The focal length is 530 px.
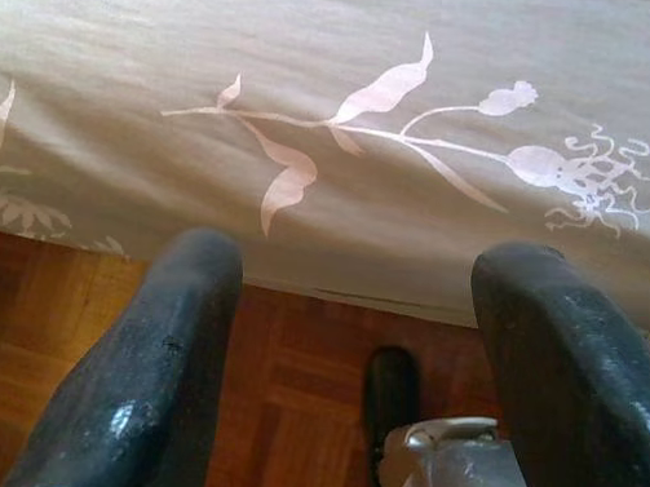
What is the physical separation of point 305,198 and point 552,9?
0.169 m

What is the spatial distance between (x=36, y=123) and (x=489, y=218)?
271mm

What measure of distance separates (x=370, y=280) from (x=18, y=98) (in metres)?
0.244

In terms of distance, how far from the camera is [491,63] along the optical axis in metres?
0.273

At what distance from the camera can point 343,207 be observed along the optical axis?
291 mm

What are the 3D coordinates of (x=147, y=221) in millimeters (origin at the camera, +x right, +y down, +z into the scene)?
(-122, -15, 350)

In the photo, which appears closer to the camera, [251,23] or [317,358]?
[251,23]

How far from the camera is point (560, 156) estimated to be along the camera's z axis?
0.266 metres

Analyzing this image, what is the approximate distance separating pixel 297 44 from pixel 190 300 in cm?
24.4

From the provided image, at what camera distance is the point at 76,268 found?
75.7 centimetres

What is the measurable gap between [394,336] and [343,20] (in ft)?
1.594

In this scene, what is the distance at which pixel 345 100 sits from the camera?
278 mm

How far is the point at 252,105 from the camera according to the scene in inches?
11.17

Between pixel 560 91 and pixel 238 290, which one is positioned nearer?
pixel 238 290

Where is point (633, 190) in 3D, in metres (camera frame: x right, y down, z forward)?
(0.157, -0.027, 0.261)

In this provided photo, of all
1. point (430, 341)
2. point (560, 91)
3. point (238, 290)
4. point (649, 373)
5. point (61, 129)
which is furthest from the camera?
point (430, 341)

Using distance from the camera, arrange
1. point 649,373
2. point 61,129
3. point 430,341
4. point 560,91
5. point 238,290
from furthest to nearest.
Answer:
point 430,341 → point 61,129 → point 560,91 → point 238,290 → point 649,373

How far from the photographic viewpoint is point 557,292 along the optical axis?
0.075 metres

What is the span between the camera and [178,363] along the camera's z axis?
0.062 meters

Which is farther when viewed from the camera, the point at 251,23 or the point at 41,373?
the point at 41,373

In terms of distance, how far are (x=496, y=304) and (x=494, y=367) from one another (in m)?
0.014

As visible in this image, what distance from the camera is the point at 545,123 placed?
268mm

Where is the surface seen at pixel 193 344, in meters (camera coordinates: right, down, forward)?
(-0.017, 0.013, 0.065)
